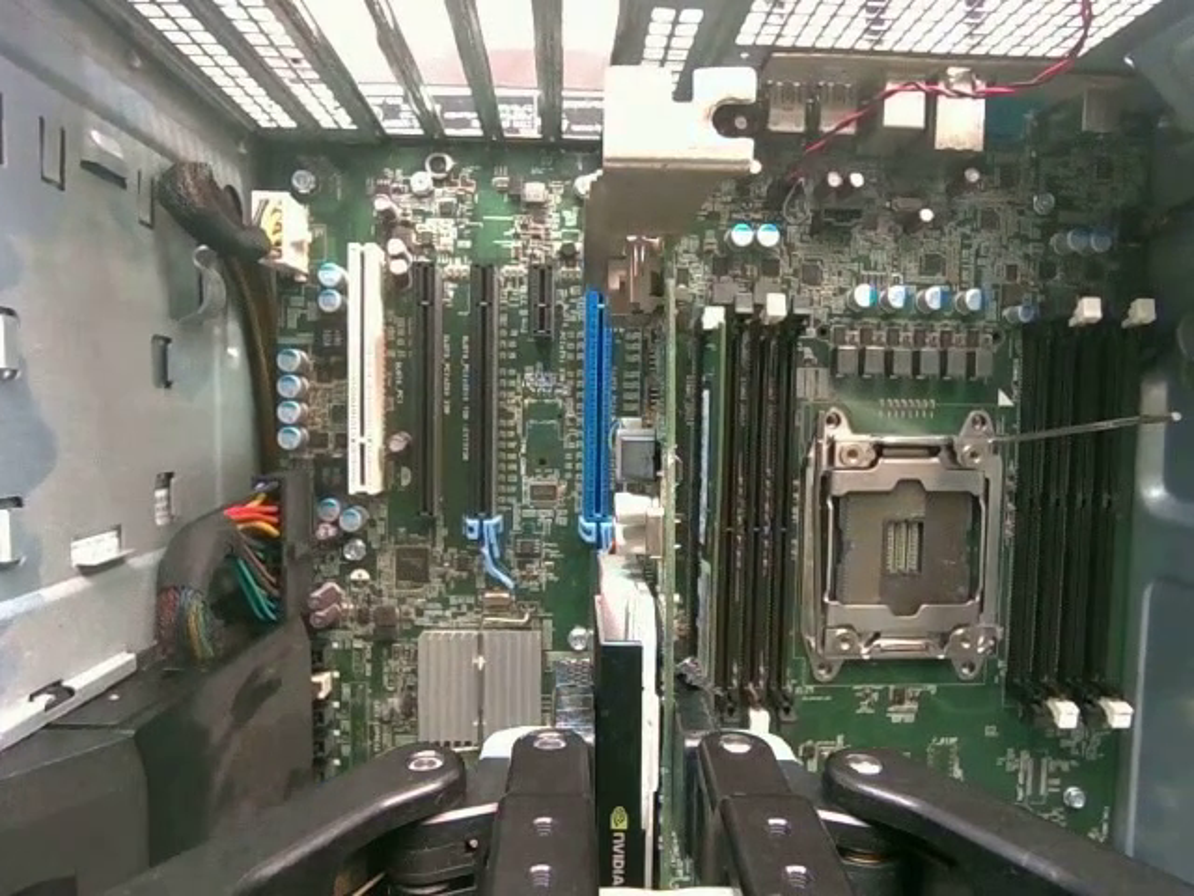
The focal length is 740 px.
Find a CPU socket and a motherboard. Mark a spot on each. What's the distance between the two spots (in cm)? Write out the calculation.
CPU socket: pixel (902, 508), depth ≈ 27.3 cm
Motherboard: pixel (864, 322), depth ≈ 27.0 cm
Difference in the image plane ≈ 7.1 cm
Depth difference = 27.3 - 27.0 = 0.3 cm
Distance = sqrt(difference in the image plane^2 + depth difference^2) = sqrt(7.1^2 + 0.3^2) = 7.1 cm
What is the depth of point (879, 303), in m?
0.268
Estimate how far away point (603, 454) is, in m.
0.262
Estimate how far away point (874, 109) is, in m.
0.241
